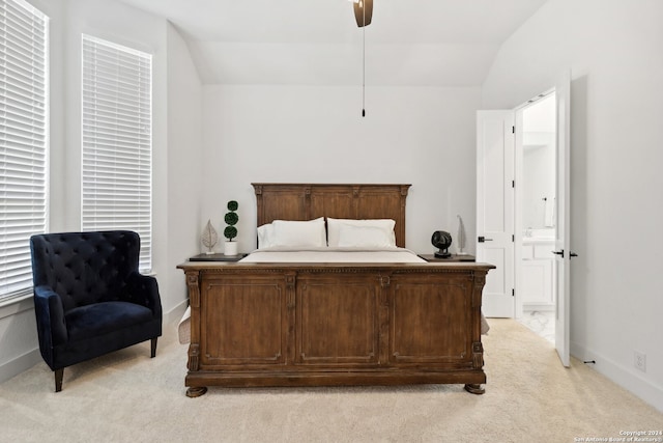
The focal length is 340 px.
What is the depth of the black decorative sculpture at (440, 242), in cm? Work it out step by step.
Endpoints: (441, 230), (441, 258)
Actual span ≈ 35.7 cm
Apparent span = 258 − 230 = 28 px
Depth = focal length × actual span ÷ apparent span = 340 × 35.7 ÷ 28 = 433.5 cm
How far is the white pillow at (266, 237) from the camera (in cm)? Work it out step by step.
Endpoints: (265, 224), (266, 248)
Actual span ≈ 30.3 cm
Apparent span = √((266 − 265)² + (248 − 224)²) = 24 px
Depth = focal length × actual span ÷ apparent span = 340 × 30.3 ÷ 24 = 429.2 cm
